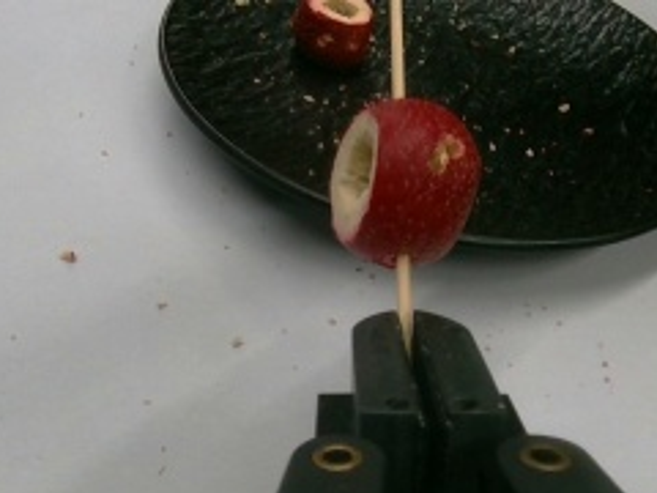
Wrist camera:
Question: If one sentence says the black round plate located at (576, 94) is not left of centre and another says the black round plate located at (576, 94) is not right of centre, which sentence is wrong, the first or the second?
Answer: the second

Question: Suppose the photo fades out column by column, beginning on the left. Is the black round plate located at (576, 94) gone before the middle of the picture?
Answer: no

